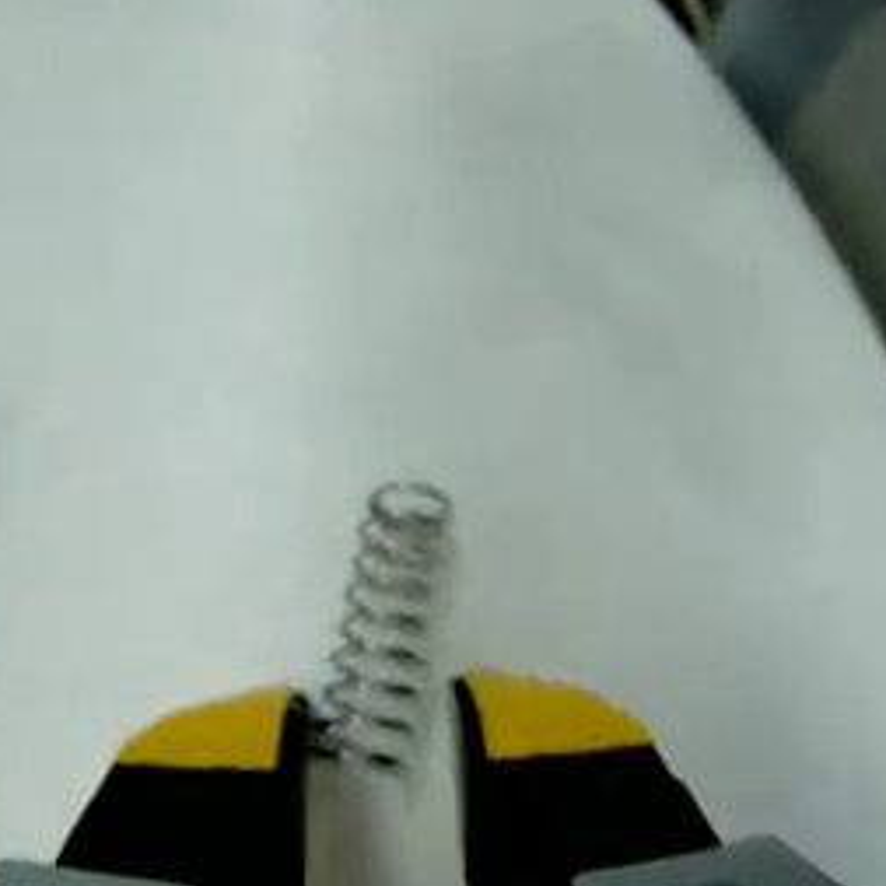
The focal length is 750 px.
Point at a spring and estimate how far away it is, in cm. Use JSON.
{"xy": [369, 709], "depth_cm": 11.9}
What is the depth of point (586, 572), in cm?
13.2
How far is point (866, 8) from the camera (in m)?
0.181
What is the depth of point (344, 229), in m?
0.194
